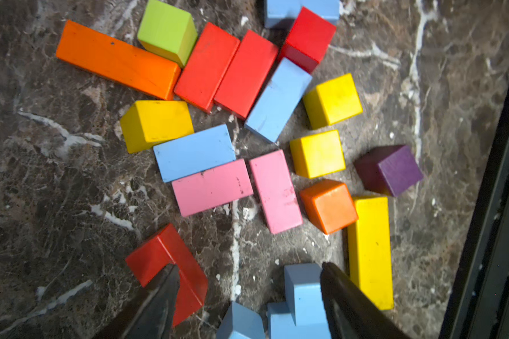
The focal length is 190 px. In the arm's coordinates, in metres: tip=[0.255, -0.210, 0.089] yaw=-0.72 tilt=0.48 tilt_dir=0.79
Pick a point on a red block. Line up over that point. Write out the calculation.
Red block: pixel (169, 257)
Going straight down, the gripper lands at: (243, 224)
Gap right in the image: about -0.053 m
Gap up in the image: about -0.014 m
Image right, in the arm's axes = (cos(yaw), sin(yaw)) = (cos(-0.72), sin(-0.72)) = (0.752, -0.659)
Image up, in the arm's axes = (-sin(yaw), cos(yaw)) = (0.659, 0.752)
Move = gap right * image right + gap up * image up = -0.053 * (0.752, -0.659) + (-0.014) * (0.659, 0.752) = (-0.049, 0.024) m
New position = tip + move = (0.255, -0.210) + (-0.049, 0.024) = (0.206, -0.186) m
Distance to move = sqrt((-0.049)^2 + 0.024^2) = 0.055 m
Lined up before the move (within 0.02 m)? 0.055 >= 0.02, so no
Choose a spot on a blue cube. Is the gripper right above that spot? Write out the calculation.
Blue cube: pixel (241, 321)
Going straight down, the gripper lands at: (243, 224)
Gap right in the image: about -0.002 m
Gap up in the image: about -0.067 m
Image right, in the arm's axes = (cos(yaw), sin(yaw)) = (cos(-0.72), sin(-0.72)) = (0.752, -0.659)
Image up, in the arm's axes = (-sin(yaw), cos(yaw)) = (0.659, 0.752)
Move = gap right * image right + gap up * image up = -0.002 * (0.752, -0.659) + (-0.067) * (0.659, 0.752) = (-0.046, -0.049) m
New position = tip + move = (0.255, -0.210) + (-0.046, -0.049) = (0.209, -0.259) m
Distance to move = sqrt((-0.046)^2 + (-0.049)^2) = 0.067 m
Lined up (within 0.02 m)? 0.067 >= 0.02, so no
